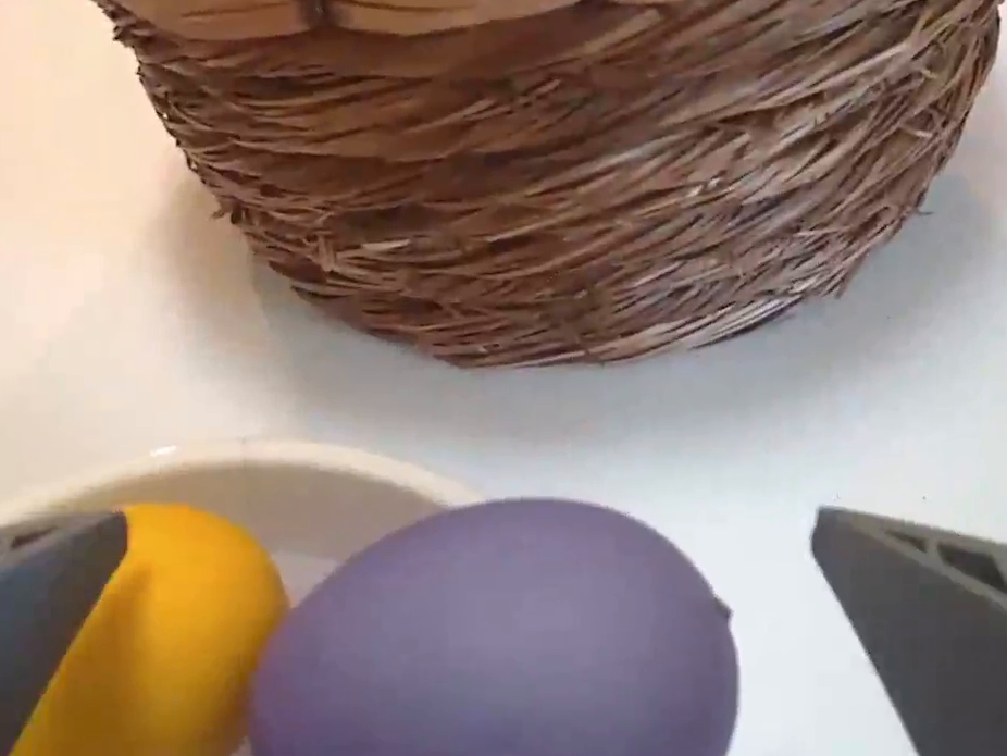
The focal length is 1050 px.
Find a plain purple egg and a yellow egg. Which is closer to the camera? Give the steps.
Plain purple egg: at (500, 704), depth ≈ 9.9 cm
Yellow egg: at (133, 727), depth ≈ 12.2 cm
Comparison: 9.9 < 12.2
Closer: plain purple egg
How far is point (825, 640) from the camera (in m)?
0.18
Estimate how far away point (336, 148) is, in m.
0.19
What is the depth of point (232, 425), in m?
0.24
